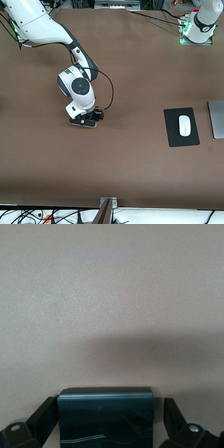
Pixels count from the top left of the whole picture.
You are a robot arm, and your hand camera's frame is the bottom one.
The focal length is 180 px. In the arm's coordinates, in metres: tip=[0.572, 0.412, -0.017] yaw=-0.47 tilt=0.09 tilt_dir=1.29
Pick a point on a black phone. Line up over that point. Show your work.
Black phone: pixel (107, 415)
Spot straight below the gripper: (112, 402)
Gap right in the image ≈ -0.002 m
Gap up in the image ≈ 0.004 m
Image right, in the arm's axes = (cos(yaw), sin(yaw)) = (cos(-0.47), sin(-0.47)) = (0.892, -0.453)
Image up, in the arm's axes = (-sin(yaw), cos(yaw)) = (0.453, 0.892)
Move = gap right · image right + gap up · image up = -0.002 · (0.892, -0.453) + 0.004 · (0.453, 0.892) = (0.000, 0.004) m
New position = tip + move = (0.572, 0.412) + (0.000, 0.004) = (0.572, 0.416) m
Distance to move = √(0.000² + 0.004²) = 0.004 m
Already lined up (within 0.02 m)? 0.004 < 0.02, so yes
